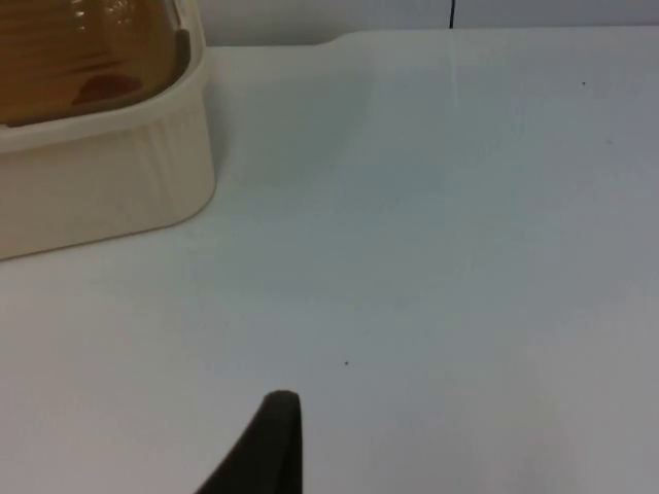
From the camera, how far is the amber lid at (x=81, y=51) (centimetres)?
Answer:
about 43.2 cm
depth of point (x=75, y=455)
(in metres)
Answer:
about 0.416 m
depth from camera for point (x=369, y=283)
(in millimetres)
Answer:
about 503 mm
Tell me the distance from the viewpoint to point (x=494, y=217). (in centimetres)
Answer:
about 54.7 cm
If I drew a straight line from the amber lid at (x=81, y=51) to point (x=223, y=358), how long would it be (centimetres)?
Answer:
about 23.5 cm
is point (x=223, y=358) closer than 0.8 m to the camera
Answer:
yes
